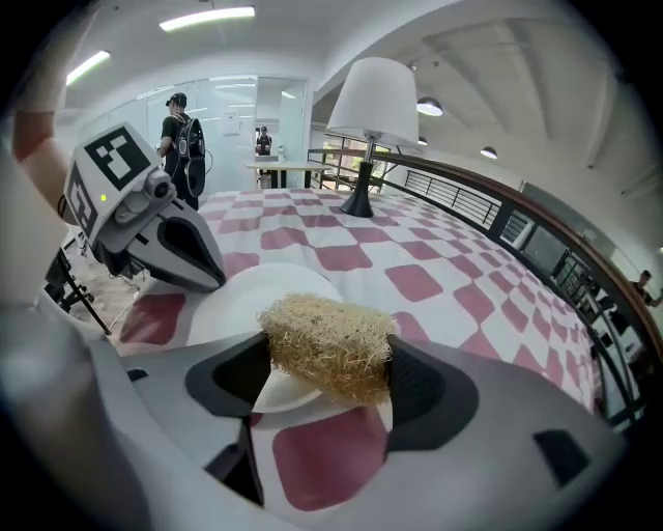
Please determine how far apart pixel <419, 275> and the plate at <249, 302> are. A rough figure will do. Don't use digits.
Twenty-five centimetres.
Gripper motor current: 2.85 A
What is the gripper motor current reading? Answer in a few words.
2.85 A
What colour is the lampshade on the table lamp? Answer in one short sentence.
The lampshade is white.
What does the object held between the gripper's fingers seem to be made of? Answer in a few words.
Coarse, straw-like fibres
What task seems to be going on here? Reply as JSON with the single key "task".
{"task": "holding a scrubber over a plate, perhaps to clean it"}
